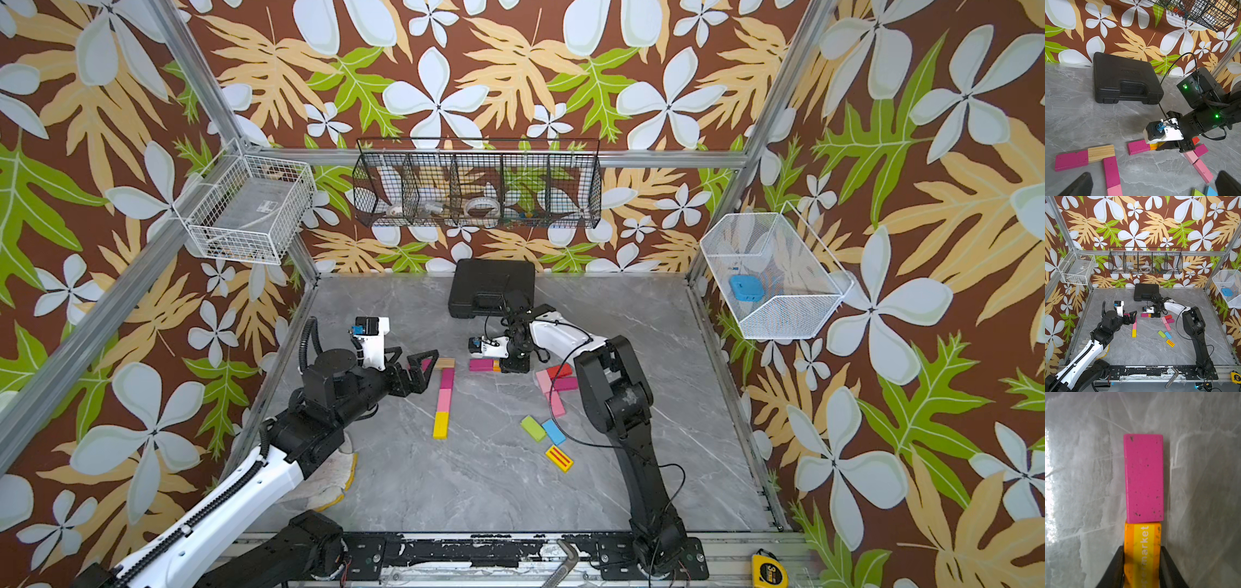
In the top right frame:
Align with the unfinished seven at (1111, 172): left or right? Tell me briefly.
Left!
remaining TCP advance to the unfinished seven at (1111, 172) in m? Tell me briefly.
The unfinished seven at (1111, 172): 0.134 metres.
